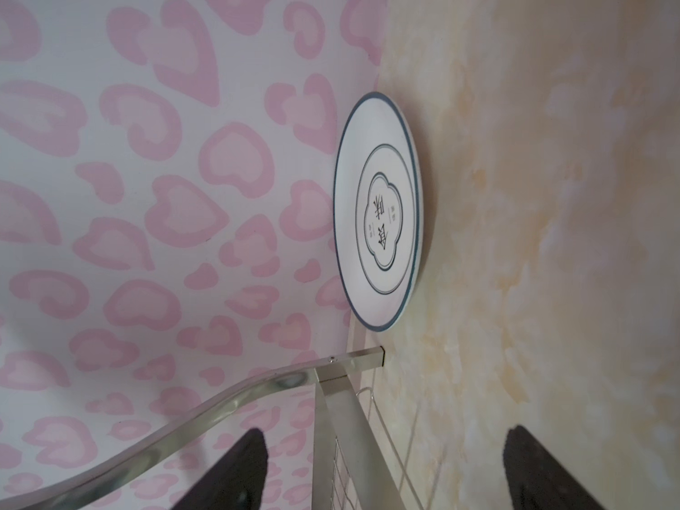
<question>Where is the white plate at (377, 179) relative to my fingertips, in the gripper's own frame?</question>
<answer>Left 0.001 meters; up 0.030 meters; forward 0.238 meters</answer>
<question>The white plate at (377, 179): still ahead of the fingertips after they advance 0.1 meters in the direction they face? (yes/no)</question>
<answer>Yes</answer>
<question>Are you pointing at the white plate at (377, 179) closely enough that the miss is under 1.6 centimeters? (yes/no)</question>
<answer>No</answer>
